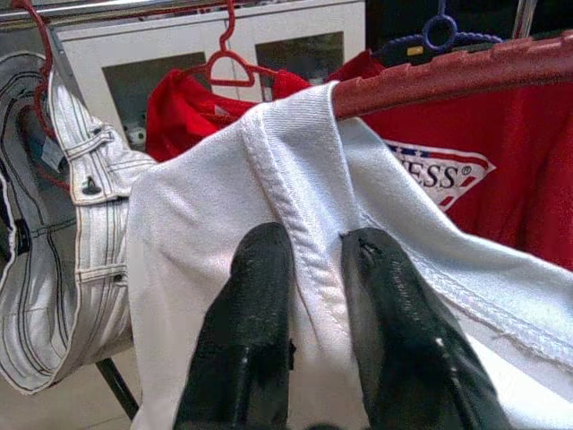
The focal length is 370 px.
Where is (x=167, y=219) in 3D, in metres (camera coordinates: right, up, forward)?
(-0.043, -0.001, 0.127)

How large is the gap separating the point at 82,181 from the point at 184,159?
309 mm

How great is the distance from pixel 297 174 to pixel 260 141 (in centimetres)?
1.3

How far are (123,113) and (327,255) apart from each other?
990mm

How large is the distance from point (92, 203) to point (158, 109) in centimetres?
22.0

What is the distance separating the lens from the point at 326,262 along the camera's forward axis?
97 millimetres

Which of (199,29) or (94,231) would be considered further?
(199,29)

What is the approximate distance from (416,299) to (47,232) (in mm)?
536

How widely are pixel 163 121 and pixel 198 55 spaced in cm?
45.9

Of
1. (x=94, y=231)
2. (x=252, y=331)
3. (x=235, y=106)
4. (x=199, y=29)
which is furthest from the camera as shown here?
(x=199, y=29)

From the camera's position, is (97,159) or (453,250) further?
(97,159)

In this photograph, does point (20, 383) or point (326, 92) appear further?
point (20, 383)

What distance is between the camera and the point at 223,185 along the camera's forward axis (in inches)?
4.40

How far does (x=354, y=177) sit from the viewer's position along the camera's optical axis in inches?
4.02

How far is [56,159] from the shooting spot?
1.549 feet

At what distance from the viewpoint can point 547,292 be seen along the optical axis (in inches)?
3.62

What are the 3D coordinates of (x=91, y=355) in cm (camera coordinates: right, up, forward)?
(-22.7, -15.8, 41.0)

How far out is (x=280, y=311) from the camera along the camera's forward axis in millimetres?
67

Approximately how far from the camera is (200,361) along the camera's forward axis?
0.06 metres

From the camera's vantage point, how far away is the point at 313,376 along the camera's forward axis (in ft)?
0.31

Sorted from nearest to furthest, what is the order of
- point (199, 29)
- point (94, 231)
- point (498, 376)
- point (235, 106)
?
1. point (498, 376)
2. point (94, 231)
3. point (235, 106)
4. point (199, 29)

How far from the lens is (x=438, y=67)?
0.08 m

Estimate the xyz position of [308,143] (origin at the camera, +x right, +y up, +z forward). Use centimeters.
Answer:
(0.4, 1.9, 9.6)
